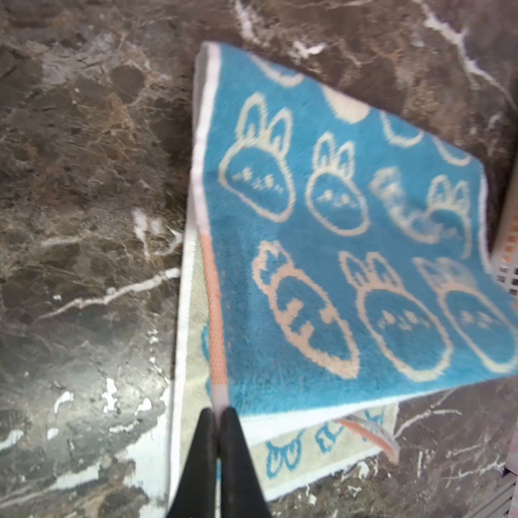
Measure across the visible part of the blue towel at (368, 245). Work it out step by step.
Actual size ≈ 17.0 cm
Edge pixels: (344, 95), (393, 399)
Apparent size = √((393 - 344)² + (399 - 95)²) = 308 px
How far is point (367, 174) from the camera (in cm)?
20.9
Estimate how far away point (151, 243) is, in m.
0.168
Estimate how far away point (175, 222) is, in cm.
17.2
